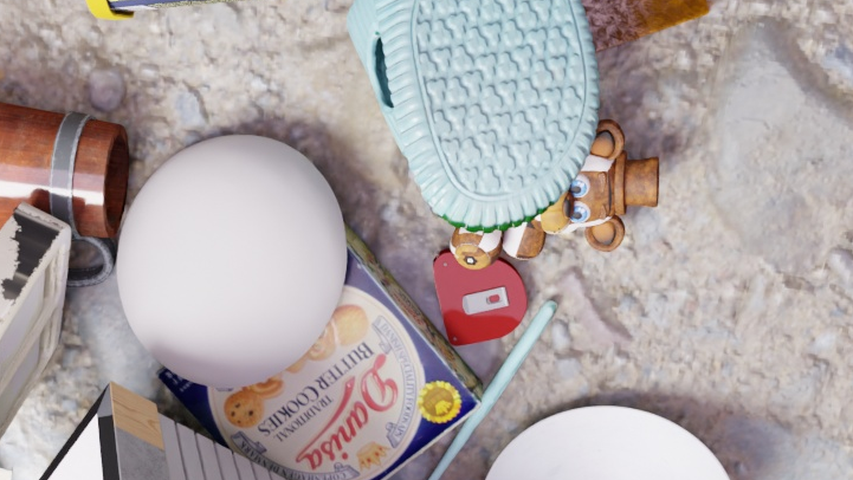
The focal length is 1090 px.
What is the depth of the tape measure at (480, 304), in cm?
65.1
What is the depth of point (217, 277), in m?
0.598
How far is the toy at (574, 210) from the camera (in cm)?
60.8
